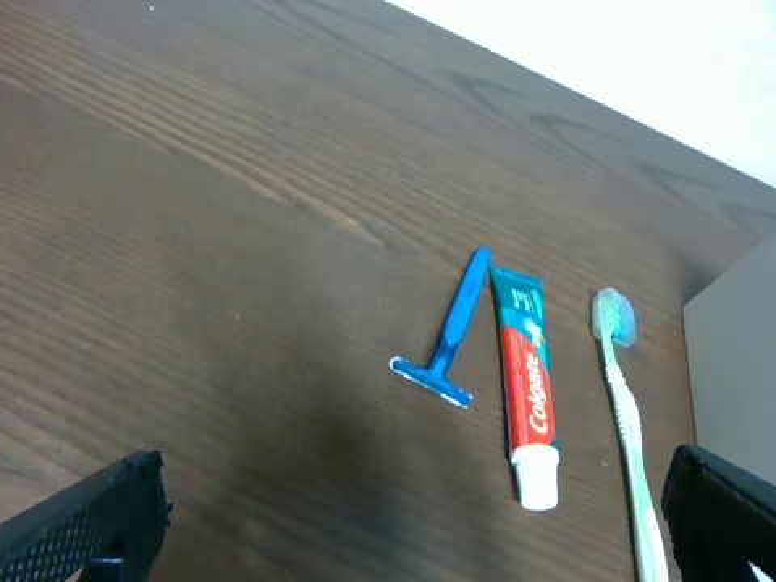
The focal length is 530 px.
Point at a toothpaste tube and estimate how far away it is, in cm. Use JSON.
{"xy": [518, 288], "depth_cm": 31.6}
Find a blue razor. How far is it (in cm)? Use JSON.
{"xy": [427, 377], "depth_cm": 26.1}
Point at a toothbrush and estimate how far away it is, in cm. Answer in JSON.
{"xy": [615, 330], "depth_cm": 32.4}
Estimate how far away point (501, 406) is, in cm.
27.2
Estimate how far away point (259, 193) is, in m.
0.310
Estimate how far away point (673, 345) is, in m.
0.349
